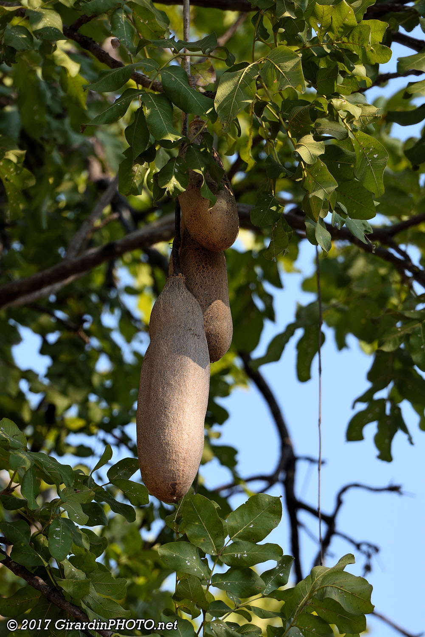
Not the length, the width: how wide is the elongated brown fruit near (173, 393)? 0.4 ft.
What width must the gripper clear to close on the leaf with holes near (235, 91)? 0.2 ft.
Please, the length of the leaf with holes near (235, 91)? 0.5 ft.
